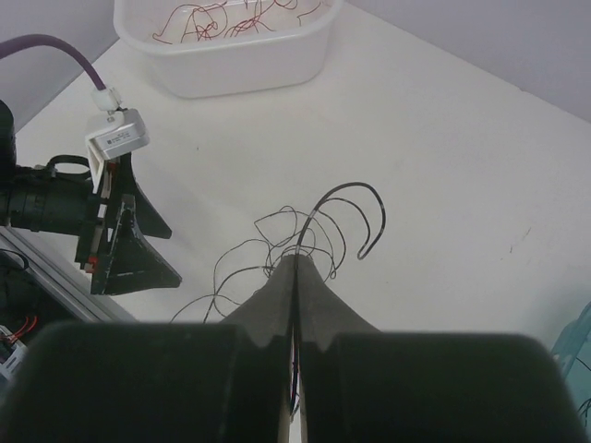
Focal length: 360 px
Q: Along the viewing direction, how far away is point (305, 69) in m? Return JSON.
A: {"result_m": 0.626}
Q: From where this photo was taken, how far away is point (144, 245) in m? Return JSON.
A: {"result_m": 0.339}
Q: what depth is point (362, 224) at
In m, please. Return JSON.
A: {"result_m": 0.579}
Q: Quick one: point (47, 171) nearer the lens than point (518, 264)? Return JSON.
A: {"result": true}
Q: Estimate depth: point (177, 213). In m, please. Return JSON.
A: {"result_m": 0.588}
